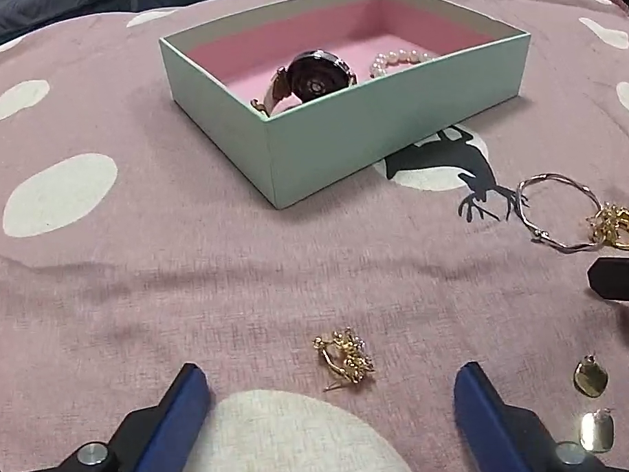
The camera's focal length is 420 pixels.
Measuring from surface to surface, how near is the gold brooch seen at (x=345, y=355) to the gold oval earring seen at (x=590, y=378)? 7.2 cm
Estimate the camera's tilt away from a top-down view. 46°
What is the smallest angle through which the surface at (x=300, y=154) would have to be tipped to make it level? 89°
